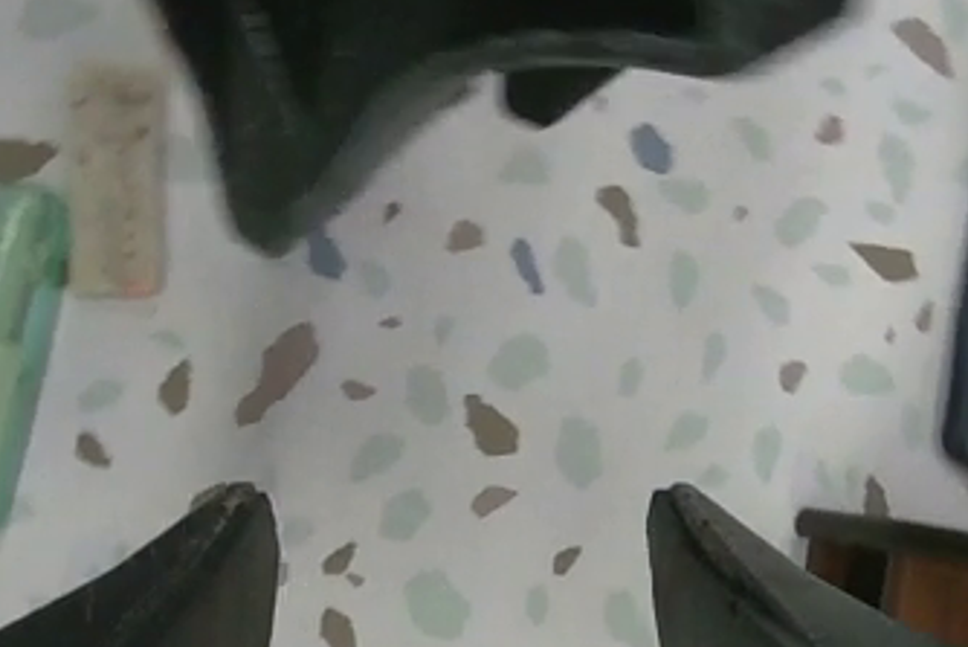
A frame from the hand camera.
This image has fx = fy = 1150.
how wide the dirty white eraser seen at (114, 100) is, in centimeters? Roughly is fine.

2 centimeters

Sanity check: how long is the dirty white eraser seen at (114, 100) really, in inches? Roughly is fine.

2 inches

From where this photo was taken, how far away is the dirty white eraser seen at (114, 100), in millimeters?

270 millimeters

